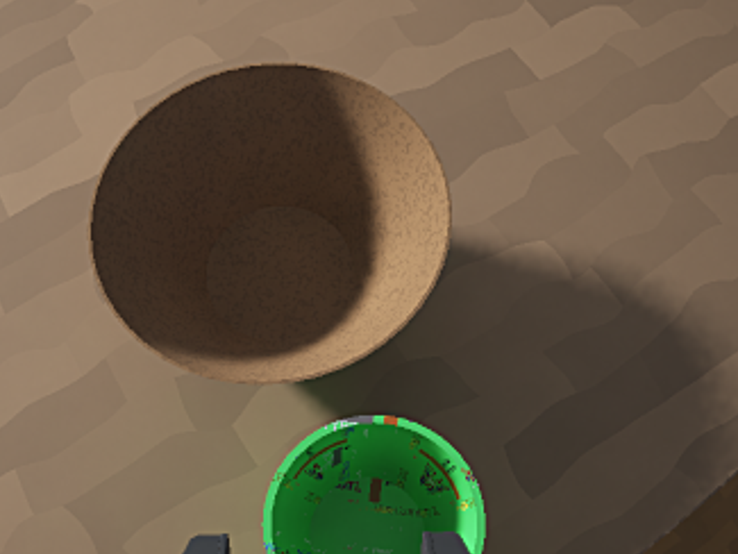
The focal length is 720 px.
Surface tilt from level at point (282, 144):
60 degrees
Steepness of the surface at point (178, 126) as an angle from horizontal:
62 degrees
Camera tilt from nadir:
23 degrees
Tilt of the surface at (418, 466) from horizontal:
81 degrees
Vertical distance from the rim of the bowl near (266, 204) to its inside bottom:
0.077m
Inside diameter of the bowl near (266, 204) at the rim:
0.169m
